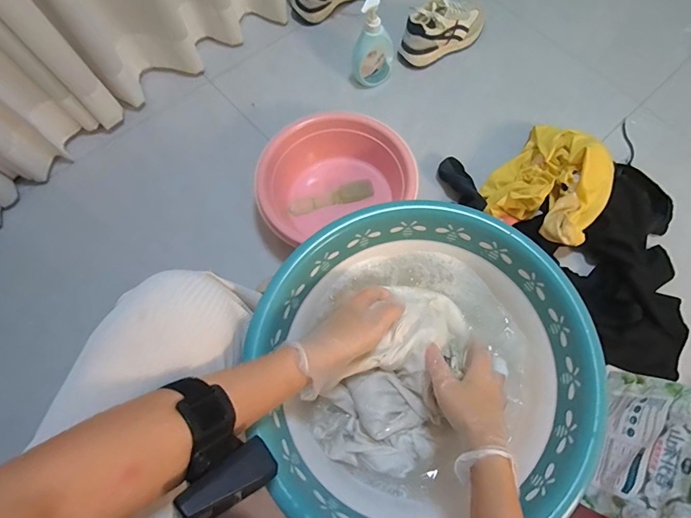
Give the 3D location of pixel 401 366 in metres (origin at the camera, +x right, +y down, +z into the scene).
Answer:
(0.067, 0.124, 0.455)

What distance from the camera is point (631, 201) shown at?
0.83 m

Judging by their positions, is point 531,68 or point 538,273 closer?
point 538,273

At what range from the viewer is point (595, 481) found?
0.61m

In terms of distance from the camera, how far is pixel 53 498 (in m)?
0.25

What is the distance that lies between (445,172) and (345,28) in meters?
0.53

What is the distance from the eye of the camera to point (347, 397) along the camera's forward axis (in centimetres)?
47.0

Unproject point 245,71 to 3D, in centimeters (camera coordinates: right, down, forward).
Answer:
(-25.3, -48.6, 106.1)

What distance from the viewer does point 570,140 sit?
83.1cm

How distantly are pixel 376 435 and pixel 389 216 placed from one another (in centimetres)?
25.3

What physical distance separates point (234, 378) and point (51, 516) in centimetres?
13.0

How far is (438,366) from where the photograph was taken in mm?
424

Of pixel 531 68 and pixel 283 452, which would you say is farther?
pixel 531 68

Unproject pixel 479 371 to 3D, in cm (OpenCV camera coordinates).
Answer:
(15.2, 12.6, 43.2)

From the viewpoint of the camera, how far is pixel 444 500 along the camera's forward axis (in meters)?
0.41

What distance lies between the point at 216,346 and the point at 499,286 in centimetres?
51.3

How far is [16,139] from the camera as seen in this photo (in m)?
0.87

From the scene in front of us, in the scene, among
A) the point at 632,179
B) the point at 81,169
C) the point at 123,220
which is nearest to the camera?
the point at 632,179

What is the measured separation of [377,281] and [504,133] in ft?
2.24

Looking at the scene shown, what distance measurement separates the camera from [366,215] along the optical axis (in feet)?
1.53

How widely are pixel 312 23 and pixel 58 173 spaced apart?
731 mm

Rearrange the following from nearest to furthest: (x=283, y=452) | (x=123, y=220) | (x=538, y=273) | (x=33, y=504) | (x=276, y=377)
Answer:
(x=33, y=504)
(x=276, y=377)
(x=283, y=452)
(x=538, y=273)
(x=123, y=220)

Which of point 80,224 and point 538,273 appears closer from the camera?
point 538,273
